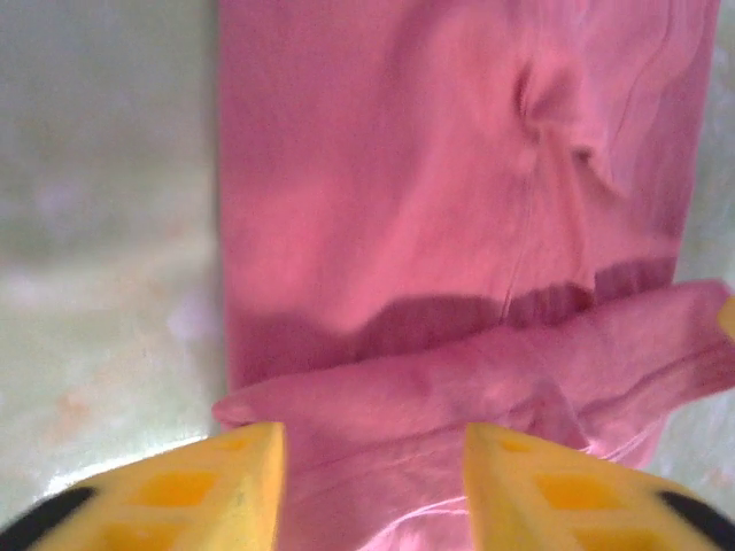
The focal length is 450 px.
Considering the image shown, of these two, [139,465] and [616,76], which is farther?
[616,76]

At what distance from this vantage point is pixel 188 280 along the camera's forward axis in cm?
13.0

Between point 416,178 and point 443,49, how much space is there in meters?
0.041

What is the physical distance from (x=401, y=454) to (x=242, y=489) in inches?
3.23

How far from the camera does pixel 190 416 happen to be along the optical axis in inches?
5.49

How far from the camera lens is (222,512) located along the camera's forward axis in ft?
0.195

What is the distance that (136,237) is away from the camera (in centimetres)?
12.1

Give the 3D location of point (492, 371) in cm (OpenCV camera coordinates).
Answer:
(4.5, 3.5, 16.3)

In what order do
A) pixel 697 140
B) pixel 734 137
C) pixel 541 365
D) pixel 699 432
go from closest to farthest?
pixel 541 365, pixel 697 140, pixel 734 137, pixel 699 432

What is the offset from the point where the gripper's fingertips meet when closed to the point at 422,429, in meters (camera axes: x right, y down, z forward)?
(0.016, 0.019, 0.048)

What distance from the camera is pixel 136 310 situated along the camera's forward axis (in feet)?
0.410

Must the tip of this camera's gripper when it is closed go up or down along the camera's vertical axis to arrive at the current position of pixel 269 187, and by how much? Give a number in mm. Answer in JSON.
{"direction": "up", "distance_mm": 56}

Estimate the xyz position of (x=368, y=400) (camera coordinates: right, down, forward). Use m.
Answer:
(0.000, 0.038, 0.139)

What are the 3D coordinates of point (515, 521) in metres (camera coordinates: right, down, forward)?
(0.021, 0.034, 0.062)

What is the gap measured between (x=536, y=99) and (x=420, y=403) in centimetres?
11.1

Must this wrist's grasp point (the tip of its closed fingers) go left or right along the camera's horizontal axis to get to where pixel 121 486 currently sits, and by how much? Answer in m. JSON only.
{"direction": "left", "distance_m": 0.037}

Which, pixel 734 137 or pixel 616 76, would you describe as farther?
pixel 734 137

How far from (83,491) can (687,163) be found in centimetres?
28.9

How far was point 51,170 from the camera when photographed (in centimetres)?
10.8

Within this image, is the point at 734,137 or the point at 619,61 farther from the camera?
the point at 734,137

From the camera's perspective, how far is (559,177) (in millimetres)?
184

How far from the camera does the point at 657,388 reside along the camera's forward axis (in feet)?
0.707

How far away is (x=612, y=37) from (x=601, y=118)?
55 mm

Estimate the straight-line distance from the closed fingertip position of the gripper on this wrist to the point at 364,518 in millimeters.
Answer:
59

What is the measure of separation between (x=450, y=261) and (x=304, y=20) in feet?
0.307

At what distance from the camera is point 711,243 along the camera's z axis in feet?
0.920

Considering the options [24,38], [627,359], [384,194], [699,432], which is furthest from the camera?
[699,432]
